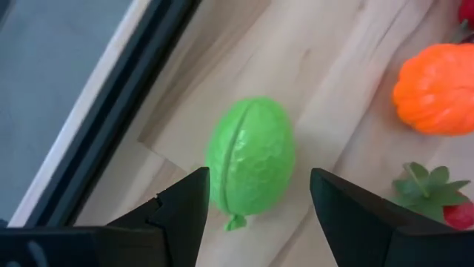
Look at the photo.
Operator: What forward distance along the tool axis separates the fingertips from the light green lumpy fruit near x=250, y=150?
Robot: about 1.2 cm
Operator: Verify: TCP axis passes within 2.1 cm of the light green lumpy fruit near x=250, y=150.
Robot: yes
